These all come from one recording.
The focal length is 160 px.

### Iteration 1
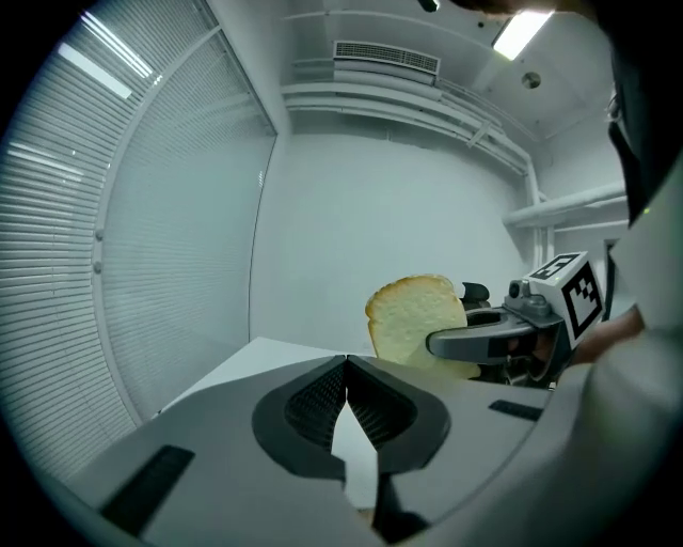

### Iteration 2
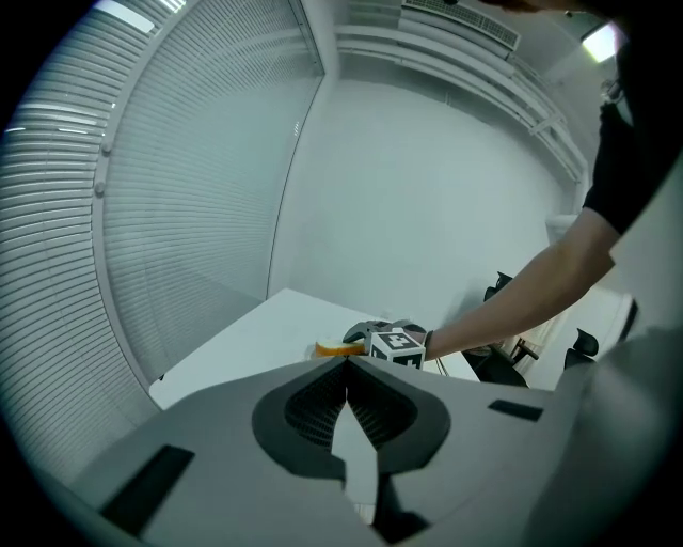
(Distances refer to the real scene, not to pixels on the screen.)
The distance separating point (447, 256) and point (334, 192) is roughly 1.10m.
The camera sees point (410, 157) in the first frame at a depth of 1.40m.
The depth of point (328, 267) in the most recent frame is 1.33m.
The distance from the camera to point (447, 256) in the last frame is 1.25m.
